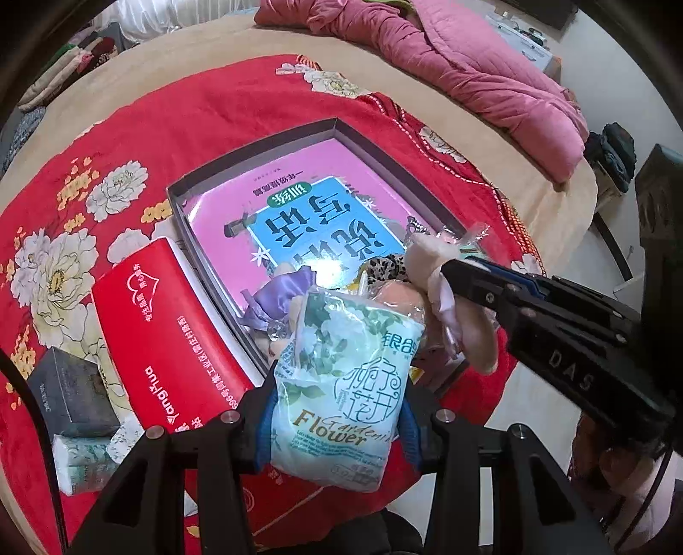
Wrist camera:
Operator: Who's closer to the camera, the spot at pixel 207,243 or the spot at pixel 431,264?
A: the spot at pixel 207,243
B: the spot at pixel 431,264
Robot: B
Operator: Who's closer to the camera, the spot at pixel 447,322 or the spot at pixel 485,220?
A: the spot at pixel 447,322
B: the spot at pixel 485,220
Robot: A
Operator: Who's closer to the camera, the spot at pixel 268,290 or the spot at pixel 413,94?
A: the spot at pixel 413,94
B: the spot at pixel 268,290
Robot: B
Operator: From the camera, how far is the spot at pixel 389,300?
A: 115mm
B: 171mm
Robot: B
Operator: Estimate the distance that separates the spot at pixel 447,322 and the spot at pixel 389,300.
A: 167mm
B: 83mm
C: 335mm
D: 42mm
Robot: D
